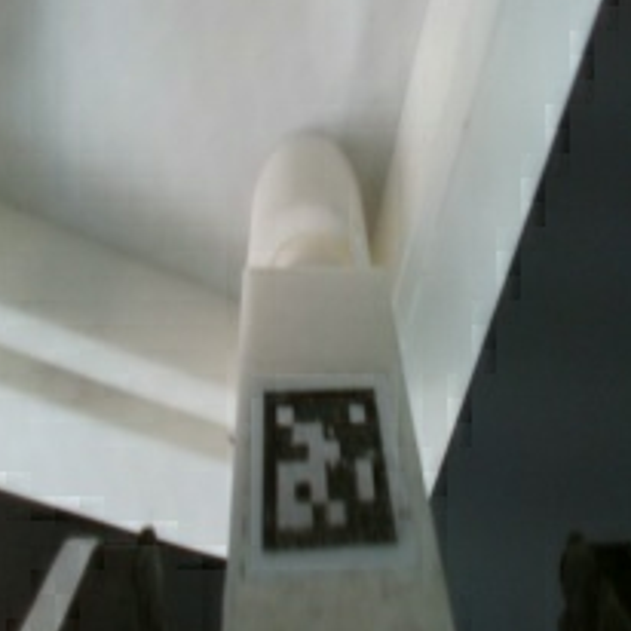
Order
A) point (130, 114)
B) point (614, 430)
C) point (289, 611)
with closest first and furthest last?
point (289, 611), point (130, 114), point (614, 430)

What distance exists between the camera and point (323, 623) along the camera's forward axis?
0.205 feet

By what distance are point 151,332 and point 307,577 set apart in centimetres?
7.6

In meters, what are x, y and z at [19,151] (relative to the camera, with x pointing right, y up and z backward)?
(-0.078, 0.024, -0.130)

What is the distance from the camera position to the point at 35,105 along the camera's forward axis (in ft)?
0.418

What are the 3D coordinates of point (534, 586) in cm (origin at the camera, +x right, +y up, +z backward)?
(9.0, -6.2, -19.6)

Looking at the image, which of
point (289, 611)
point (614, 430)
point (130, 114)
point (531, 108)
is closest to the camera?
point (289, 611)

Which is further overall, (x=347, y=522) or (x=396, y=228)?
(x=396, y=228)

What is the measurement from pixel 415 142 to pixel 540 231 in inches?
2.12

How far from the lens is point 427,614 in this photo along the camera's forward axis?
0.209 ft

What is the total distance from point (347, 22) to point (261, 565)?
87mm

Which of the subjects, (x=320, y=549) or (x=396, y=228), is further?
(x=396, y=228)

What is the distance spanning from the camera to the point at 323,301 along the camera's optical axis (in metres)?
0.095

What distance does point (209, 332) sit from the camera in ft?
0.441

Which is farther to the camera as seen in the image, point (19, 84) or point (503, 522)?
point (503, 522)

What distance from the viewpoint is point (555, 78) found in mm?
105

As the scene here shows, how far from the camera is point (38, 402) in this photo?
12.2 cm

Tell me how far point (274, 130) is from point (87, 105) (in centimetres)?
4.8

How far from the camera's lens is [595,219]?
14.8cm

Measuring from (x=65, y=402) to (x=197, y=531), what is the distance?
0.127ft

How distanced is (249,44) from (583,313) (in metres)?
0.117

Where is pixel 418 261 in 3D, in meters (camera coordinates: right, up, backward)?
(0.025, 0.007, -0.118)

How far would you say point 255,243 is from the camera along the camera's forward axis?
118mm
